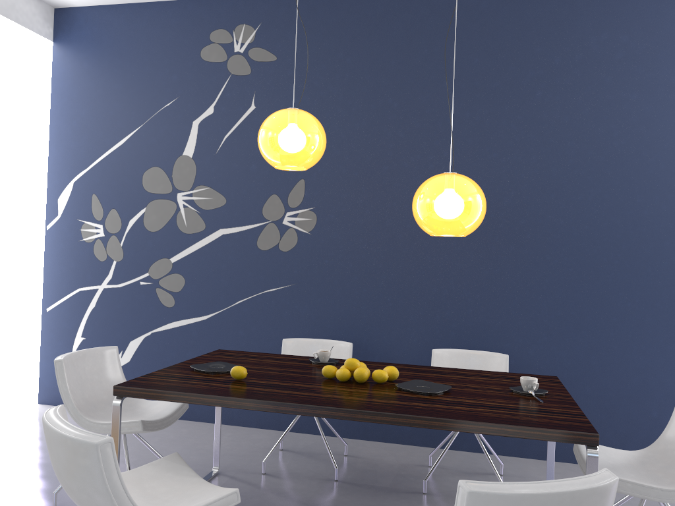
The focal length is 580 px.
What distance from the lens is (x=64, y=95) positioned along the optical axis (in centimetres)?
513

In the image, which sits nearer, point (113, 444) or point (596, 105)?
point (113, 444)

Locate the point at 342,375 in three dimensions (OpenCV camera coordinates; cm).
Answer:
(2, 60, 288)

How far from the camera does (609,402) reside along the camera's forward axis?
410cm

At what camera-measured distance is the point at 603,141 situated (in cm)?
413

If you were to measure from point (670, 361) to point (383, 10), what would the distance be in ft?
10.8

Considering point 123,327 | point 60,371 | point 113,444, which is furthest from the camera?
point 123,327

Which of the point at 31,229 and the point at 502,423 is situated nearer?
the point at 502,423

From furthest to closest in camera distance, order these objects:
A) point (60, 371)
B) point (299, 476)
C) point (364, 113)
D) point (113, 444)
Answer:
point (364, 113), point (299, 476), point (60, 371), point (113, 444)

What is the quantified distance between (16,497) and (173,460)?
1.39 metres

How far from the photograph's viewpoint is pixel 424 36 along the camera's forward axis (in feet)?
14.5

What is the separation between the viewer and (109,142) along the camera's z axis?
5026 millimetres

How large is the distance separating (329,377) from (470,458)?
179 centimetres

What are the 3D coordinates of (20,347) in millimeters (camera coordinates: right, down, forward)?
(-2892, 862, 5326)

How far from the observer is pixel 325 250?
458cm

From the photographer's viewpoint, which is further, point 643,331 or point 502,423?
point 643,331

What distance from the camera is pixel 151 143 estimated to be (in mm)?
4933

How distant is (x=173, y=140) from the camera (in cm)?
489

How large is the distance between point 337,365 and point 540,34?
2.82 metres

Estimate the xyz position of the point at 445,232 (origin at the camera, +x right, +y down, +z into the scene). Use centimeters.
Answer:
(51, -10, 277)

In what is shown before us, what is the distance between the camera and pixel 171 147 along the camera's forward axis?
4891 mm

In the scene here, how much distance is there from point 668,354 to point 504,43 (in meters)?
2.49

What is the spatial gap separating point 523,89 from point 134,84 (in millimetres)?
3182
